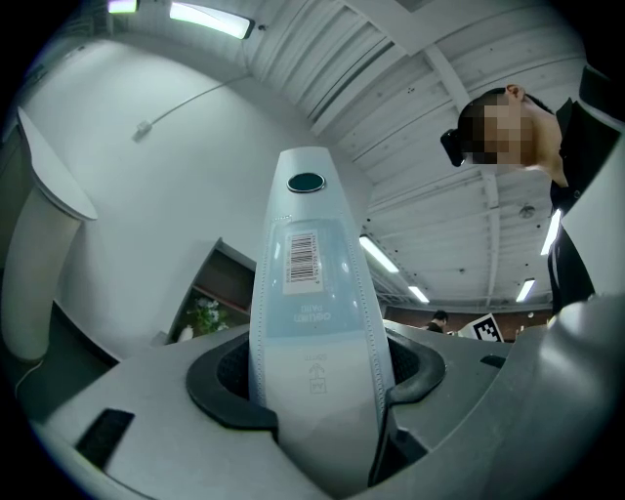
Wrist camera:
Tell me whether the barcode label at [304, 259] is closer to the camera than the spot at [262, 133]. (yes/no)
Yes
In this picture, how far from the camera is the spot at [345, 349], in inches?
2.8
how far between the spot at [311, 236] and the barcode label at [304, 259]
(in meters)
0.017
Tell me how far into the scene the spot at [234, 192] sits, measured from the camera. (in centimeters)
84.8
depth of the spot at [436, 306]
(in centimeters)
368.3
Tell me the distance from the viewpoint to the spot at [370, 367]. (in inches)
2.5
